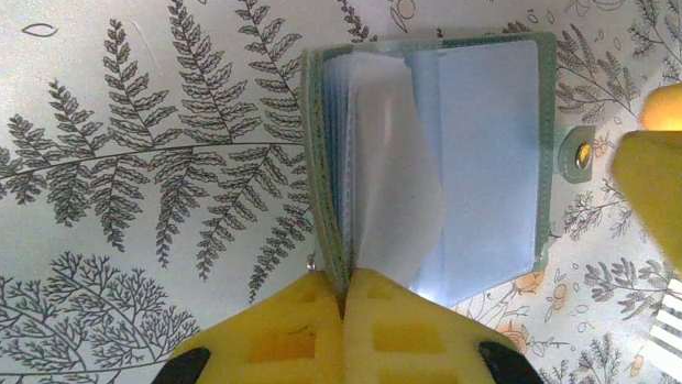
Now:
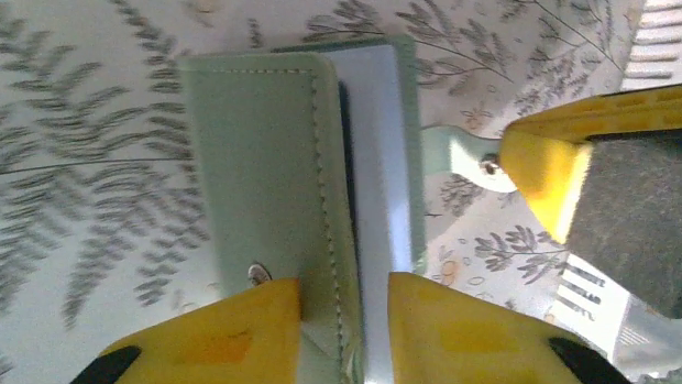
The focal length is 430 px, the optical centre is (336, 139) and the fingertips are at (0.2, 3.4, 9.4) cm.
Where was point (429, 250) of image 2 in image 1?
[547, 271]
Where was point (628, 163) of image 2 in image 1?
out of view
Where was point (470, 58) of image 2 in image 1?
[603, 89]
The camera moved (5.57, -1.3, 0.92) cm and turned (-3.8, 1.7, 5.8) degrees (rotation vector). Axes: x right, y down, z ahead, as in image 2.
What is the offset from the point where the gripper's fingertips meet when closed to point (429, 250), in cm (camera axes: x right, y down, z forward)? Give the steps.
Match in image 1: (547, 271)
Lens distortion: small
Corrected for the turn = (547, 271) rotated by (3.8, -1.7, -5.8) degrees = (539, 218)
Disparity in x = 539 − 429 = 110 px
Pixels from centre = 539 − 336 = 203 px
Depth = (focal length × move right − pixels from centre × move ahead) ÷ disparity = (430 × 5.57 − 203 × 0.92) ÷ 110 = (2395.1 − 186.76) ÷ 110 = 2208.34 ÷ 110 = 20.1 cm
Right of the camera = (x − centre x) × depth ÷ focal length = (429 − 336) × 20.1 ÷ 430 = 4.3 cm
Down from the camera = (y − centre y) × depth ÷ focal length = (250 − 139) × 20.1 ÷ 430 = 5.2 cm
From the fingertips = (right, down, depth) − fingertips = (4.3, 5.2, 20.1) − (0.2, 3.4, 9.4) = (4.1, 1.8, 10.7) cm
Would the fingertips close on that exact spot? no
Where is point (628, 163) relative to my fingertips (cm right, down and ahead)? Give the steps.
Match in image 1: out of view, so can't triangulate
Estimated depth ≈ 11.3 cm
Right of the camera = (x − centre x) × depth ÷ focal length = (628 − 336) × 11.3 ÷ 430 = 7.7 cm
Down from the camera = (y − centre y) × depth ÷ focal length = (163 − 139) × 11.3 ÷ 430 = 0.6 cm
From the fingertips = (right, down, depth) − fingertips = (7.7, 0.6, 11.3) − (0.2, 3.4, 9.4) = (7.5, -2.8, 1.9) cm
Would the fingertips close on that exact spot? no
